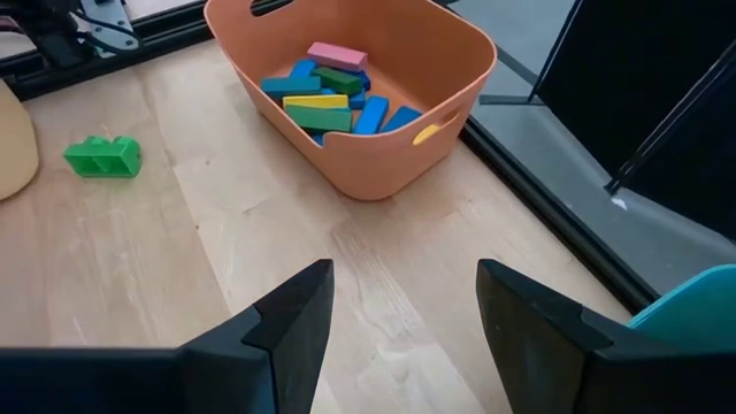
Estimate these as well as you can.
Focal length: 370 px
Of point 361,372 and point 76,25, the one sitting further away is point 76,25.
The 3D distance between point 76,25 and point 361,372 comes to 54.1 centimeters.
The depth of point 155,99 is 47.5 centimeters.
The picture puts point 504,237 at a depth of 36.3 centimeters.
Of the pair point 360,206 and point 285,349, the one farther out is point 360,206.
